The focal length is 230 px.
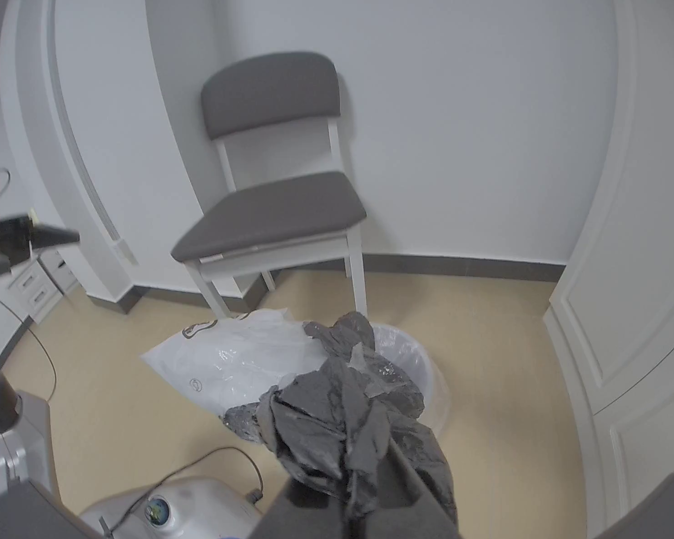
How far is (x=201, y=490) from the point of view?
0.724 feet

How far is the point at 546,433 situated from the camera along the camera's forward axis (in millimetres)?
364

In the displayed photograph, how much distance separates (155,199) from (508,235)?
121.6 centimetres

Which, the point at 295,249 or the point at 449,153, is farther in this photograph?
the point at 449,153

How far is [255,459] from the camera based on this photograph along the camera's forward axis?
44.9cm

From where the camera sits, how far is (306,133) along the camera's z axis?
2.283ft

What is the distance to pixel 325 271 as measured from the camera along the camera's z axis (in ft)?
3.364

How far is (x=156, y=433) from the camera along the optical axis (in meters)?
0.504

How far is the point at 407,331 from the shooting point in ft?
2.328

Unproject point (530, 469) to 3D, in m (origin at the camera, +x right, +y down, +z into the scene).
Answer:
(0.445, 0.447, 0.314)

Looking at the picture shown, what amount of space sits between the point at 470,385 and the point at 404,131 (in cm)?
75.0

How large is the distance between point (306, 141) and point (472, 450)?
3.198 ft

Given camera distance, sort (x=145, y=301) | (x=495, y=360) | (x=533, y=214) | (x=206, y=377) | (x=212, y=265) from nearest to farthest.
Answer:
(x=206, y=377) → (x=212, y=265) → (x=495, y=360) → (x=533, y=214) → (x=145, y=301)

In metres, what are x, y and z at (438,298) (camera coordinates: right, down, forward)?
(0.371, 0.100, 0.807)

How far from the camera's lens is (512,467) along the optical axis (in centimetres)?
33.3

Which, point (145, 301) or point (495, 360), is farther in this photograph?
point (145, 301)

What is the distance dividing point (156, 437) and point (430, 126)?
123.0 cm

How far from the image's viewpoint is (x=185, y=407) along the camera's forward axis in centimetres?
57.5

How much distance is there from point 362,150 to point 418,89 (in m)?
0.245

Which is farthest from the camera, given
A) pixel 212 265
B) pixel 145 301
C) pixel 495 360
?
pixel 145 301

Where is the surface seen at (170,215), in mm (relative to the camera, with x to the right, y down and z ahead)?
(-542, -184, 672)

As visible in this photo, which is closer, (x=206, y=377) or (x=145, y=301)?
(x=206, y=377)

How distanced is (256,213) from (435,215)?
0.590 m
